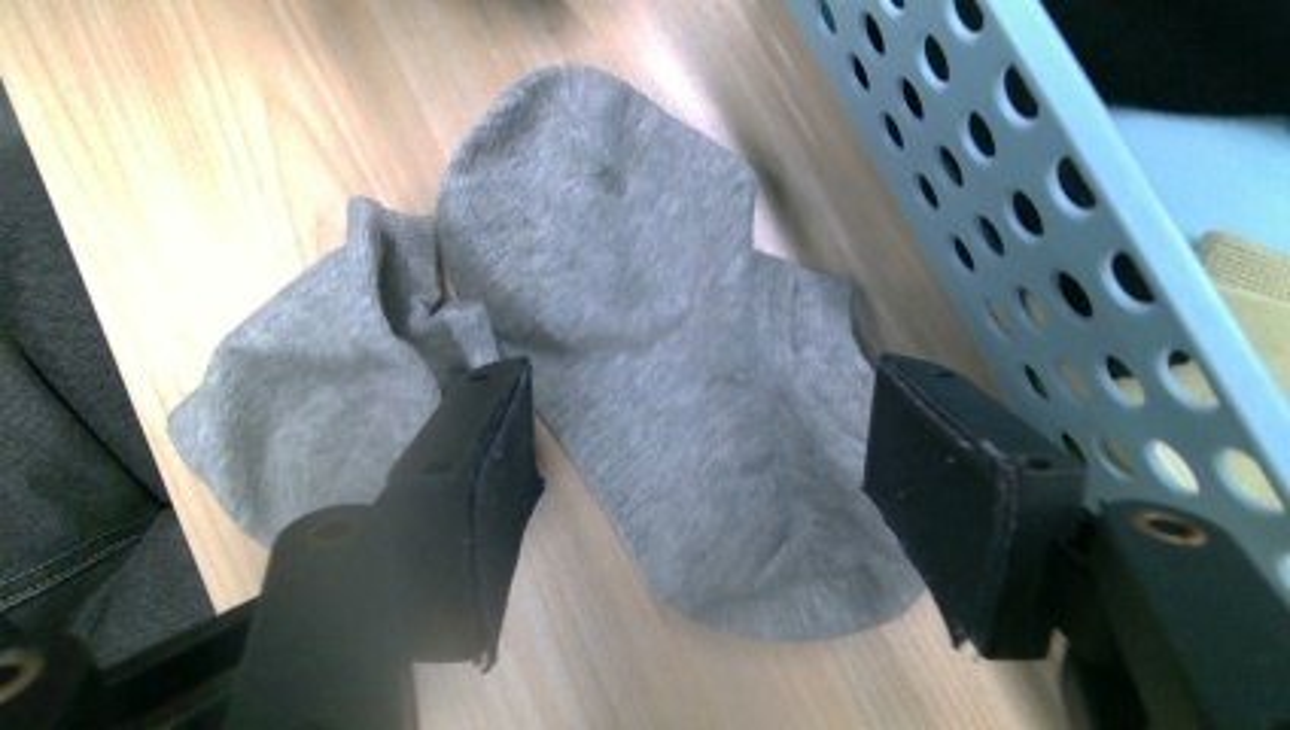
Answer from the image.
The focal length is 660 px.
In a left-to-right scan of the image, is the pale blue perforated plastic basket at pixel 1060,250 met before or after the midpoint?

after

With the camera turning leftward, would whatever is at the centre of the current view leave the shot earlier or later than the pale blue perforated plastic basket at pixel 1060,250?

later

